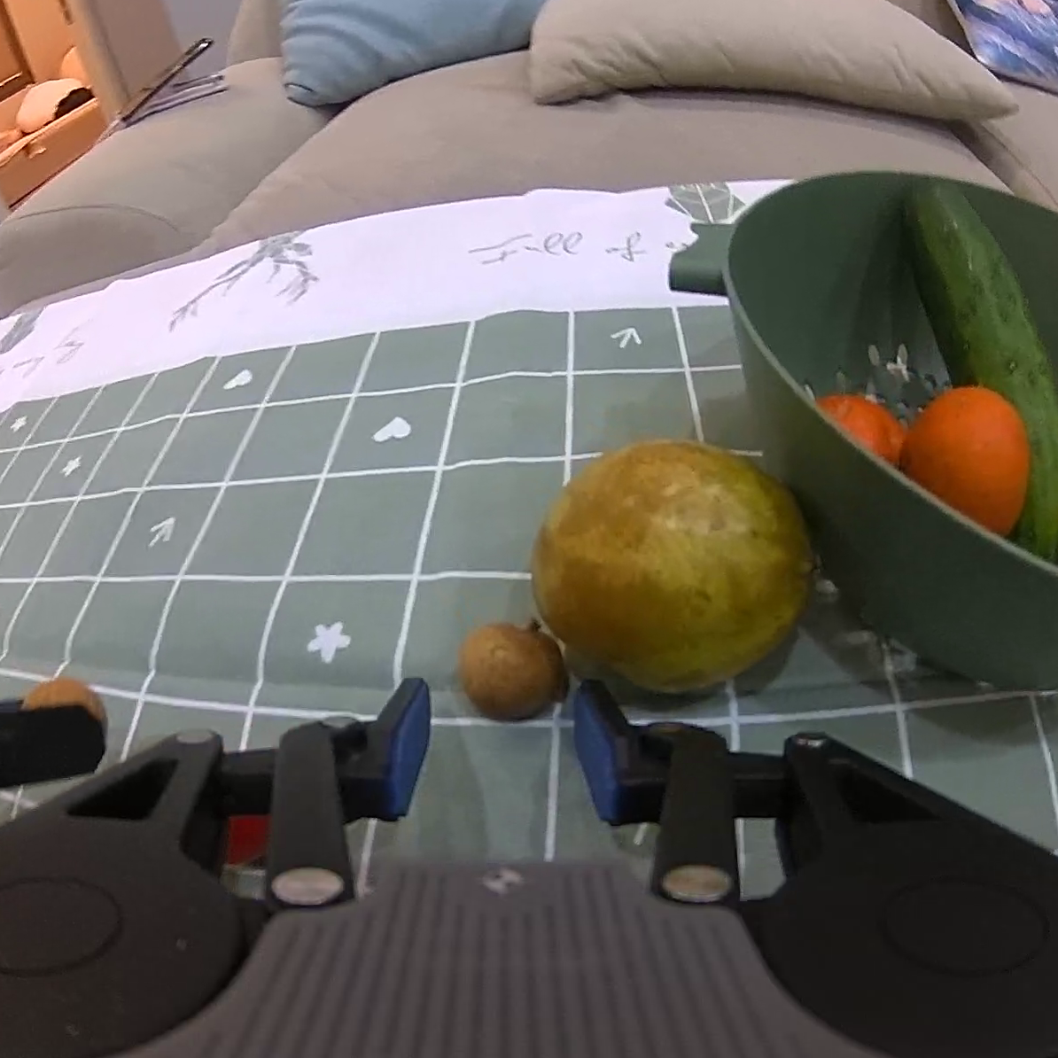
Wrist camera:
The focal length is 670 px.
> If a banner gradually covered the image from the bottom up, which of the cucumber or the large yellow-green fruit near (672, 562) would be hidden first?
the large yellow-green fruit
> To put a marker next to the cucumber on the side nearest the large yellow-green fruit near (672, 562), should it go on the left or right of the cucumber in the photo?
left
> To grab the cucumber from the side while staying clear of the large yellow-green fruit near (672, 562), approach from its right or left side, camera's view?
right
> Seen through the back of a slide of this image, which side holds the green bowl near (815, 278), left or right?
left
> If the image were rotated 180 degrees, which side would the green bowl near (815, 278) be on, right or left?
left
